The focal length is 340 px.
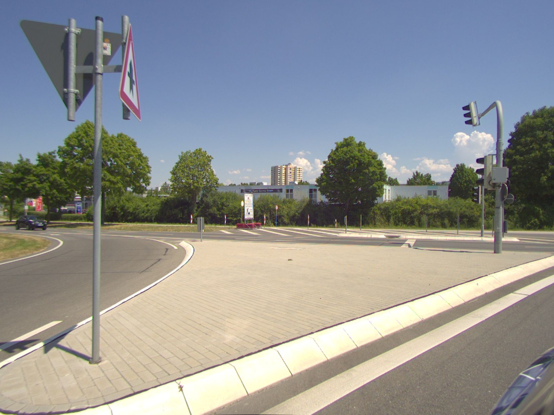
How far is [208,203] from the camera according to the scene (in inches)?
2132

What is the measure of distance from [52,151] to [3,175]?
764 centimetres

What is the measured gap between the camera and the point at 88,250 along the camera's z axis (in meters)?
13.7

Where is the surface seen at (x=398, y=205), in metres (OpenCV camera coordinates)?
(14.97, -0.24, 43.84)

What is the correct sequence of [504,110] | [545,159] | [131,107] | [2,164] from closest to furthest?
[131,107] < [504,110] < [545,159] < [2,164]

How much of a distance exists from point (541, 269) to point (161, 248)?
42.4 feet

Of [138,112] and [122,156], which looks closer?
[138,112]

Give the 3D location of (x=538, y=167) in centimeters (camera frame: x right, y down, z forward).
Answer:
(2886, -428, 3995)

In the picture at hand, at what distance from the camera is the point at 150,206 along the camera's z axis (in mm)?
61208

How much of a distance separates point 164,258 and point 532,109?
156ft

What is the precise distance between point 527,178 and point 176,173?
4724 centimetres

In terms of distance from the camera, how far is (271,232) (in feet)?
97.3

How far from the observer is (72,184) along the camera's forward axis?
159 ft

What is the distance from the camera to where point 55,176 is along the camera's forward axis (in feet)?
165

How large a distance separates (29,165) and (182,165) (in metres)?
22.8

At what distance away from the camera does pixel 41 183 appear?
50863mm

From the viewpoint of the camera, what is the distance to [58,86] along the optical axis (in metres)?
2.90

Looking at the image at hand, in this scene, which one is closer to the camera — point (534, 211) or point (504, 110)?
point (504, 110)

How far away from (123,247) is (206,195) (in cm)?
4163

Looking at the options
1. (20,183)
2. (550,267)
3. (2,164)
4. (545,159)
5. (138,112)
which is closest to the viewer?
(138,112)

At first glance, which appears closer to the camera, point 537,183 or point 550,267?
point 550,267

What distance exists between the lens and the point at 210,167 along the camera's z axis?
57.4 m

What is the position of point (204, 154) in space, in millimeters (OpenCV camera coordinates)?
(-12207, -8619, 57054)
